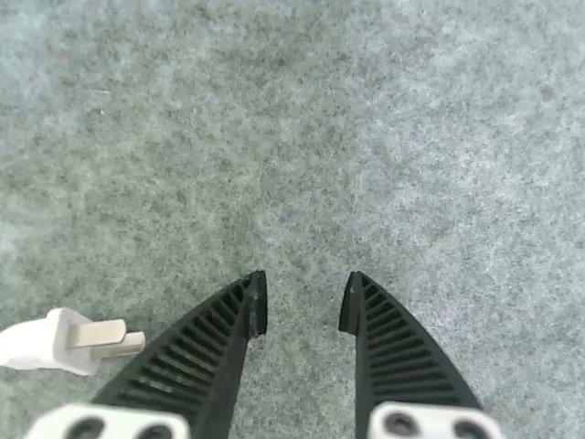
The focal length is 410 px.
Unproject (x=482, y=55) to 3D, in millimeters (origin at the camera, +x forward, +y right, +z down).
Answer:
(155, 68, -62)

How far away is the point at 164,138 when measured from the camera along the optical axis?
135mm

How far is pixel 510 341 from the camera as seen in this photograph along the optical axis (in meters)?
0.150

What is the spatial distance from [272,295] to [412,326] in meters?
0.051

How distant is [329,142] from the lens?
14.4 centimetres

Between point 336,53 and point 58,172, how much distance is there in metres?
0.100

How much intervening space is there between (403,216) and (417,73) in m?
0.052

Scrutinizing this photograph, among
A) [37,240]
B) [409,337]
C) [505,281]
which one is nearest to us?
[409,337]

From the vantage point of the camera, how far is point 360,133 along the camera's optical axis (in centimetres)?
14.6

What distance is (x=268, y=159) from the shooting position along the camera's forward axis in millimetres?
140

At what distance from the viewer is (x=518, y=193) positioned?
15.4 centimetres

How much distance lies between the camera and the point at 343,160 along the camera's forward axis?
0.144 metres

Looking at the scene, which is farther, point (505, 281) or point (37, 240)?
point (505, 281)

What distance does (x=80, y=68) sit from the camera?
132mm

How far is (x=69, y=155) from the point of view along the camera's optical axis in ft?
0.426

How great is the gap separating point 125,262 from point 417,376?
9.3cm

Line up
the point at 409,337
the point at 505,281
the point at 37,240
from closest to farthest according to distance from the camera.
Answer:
the point at 409,337
the point at 37,240
the point at 505,281

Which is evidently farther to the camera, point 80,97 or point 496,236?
point 496,236

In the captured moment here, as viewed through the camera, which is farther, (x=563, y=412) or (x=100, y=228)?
(x=563, y=412)

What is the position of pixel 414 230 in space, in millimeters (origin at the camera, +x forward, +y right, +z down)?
(147, 40, 4)

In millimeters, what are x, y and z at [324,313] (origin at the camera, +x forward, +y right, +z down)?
(140, 8, 32)

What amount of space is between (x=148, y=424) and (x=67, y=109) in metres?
0.104
